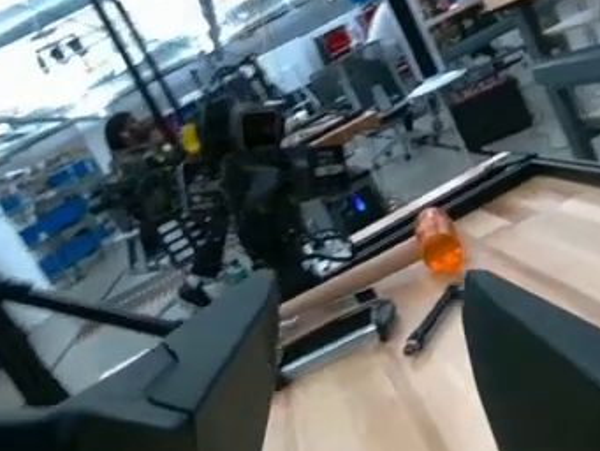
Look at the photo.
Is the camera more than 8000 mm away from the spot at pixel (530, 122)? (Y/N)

N.

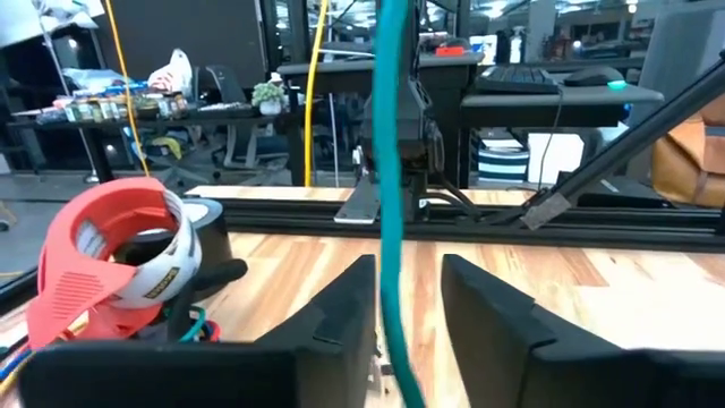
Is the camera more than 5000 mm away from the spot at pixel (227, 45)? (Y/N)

N.

